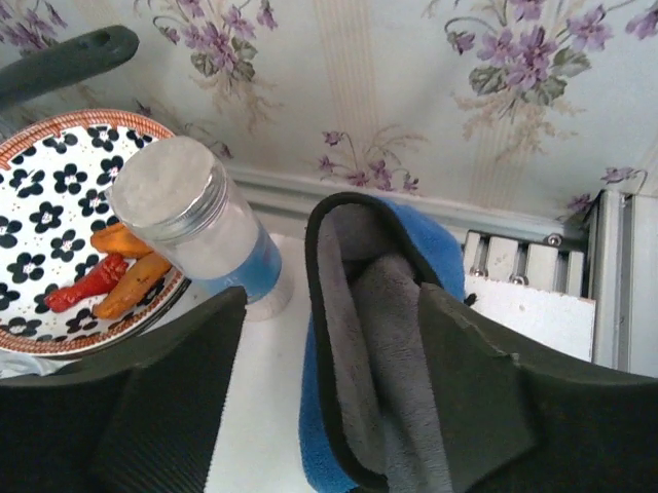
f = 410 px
[request] The metal rail located at (x=555, y=276) stays put while the lidded jar located at (x=196, y=221) is moved to it. Is that move closer to the camera or farther from the camera?
[reply] farther
[request] Across the image, toward the lidded jar located at (x=196, y=221), which way does the flowered plate located at (x=62, y=205) need to go? Left or right?
[reply] right
[request] Which way, left or right, should the metal rail located at (x=555, y=276) be dragged across the image to reach the lidded jar located at (x=196, y=221)?
[reply] left
[request] Which way, closer to the camera or farther from it, must the lidded jar located at (x=196, y=221) be carried to arrive at the flowered plate located at (x=62, y=205)?
[reply] farther
